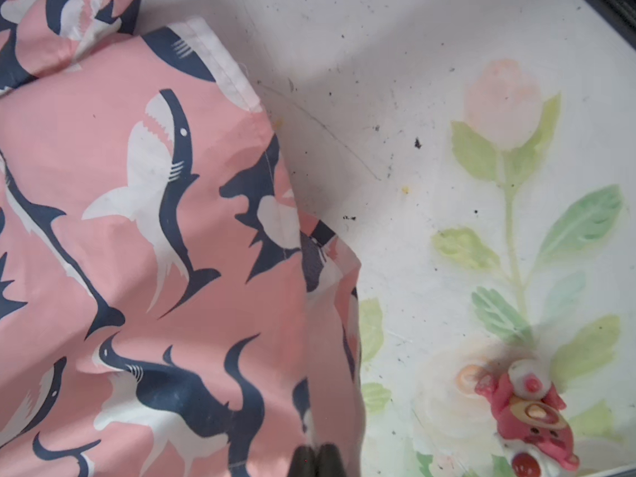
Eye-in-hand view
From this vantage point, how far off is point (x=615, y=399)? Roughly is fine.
Approximately 23 cm.
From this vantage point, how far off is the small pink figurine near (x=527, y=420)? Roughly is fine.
Approximately 20 cm.
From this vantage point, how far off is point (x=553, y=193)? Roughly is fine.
Approximately 22 cm.
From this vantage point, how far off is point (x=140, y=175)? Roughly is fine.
Approximately 23 cm.
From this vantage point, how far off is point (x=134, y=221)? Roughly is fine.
Approximately 24 cm.
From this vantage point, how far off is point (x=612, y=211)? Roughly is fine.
Approximately 21 cm.
